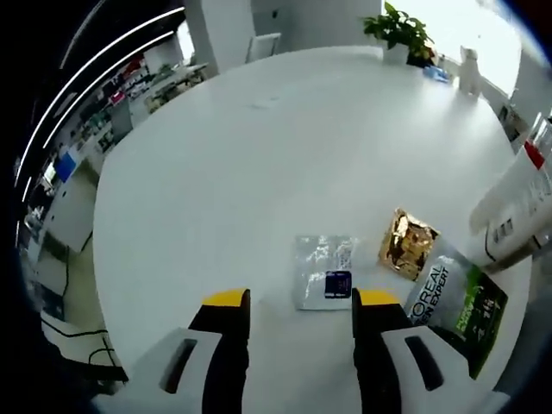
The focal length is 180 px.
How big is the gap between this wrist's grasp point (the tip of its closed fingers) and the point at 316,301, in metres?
0.029

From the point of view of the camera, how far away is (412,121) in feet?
0.822

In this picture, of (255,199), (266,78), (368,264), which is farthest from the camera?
(266,78)

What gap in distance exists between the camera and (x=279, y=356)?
107 millimetres

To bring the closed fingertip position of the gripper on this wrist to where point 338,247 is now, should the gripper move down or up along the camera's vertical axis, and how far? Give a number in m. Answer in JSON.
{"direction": "up", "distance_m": 0.020}

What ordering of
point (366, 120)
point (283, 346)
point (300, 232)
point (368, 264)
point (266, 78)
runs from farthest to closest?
1. point (266, 78)
2. point (366, 120)
3. point (300, 232)
4. point (368, 264)
5. point (283, 346)

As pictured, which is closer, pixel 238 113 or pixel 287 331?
pixel 287 331

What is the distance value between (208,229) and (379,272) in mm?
167

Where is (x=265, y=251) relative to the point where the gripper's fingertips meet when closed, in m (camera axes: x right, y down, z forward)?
(-0.022, -0.015, 0.032)

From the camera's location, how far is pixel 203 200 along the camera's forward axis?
196 mm

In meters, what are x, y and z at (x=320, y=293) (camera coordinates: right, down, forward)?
(0.021, 0.065, 0.133)

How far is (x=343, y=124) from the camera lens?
0.247 metres

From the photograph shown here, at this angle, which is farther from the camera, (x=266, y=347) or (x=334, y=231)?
(x=334, y=231)

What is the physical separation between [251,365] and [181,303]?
0.282ft

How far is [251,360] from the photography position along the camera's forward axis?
0.105 meters

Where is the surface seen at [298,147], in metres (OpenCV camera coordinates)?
(0.007, -0.083, 0.226)

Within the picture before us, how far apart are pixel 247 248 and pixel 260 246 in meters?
0.012

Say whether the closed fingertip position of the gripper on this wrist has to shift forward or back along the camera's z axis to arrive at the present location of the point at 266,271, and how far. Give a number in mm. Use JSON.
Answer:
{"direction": "forward", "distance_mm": 22}

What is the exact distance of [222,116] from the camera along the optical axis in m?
0.310

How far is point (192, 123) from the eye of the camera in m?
0.321

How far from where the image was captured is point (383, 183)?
0.182 metres

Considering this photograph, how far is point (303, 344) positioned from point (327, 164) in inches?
7.23

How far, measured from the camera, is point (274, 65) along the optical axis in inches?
20.80

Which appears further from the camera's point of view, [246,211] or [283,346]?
[246,211]

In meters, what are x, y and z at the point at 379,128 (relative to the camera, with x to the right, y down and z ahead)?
(0.132, -0.127, 0.238)

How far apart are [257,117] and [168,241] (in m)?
0.240

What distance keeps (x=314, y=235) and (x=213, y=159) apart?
0.179 meters
